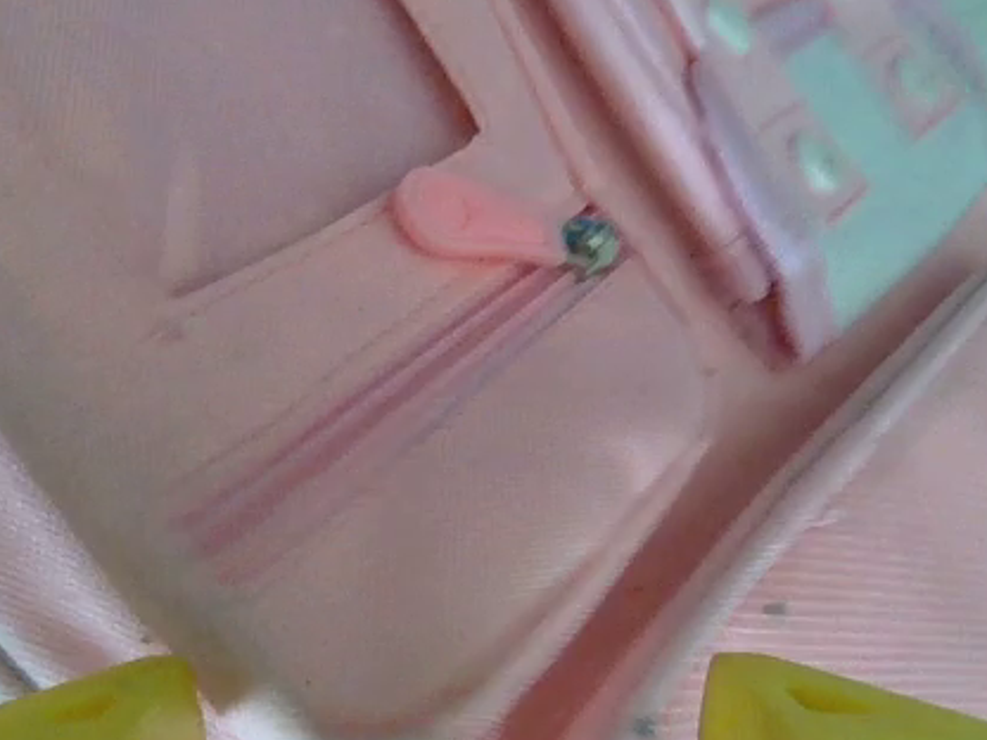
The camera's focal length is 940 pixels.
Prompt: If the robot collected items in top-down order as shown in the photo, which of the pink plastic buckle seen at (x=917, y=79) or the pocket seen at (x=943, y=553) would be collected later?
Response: the pocket

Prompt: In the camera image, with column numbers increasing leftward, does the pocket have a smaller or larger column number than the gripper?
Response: smaller

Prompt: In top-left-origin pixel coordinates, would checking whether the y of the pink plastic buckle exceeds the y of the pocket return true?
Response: no

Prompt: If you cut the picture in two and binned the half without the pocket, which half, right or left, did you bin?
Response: left

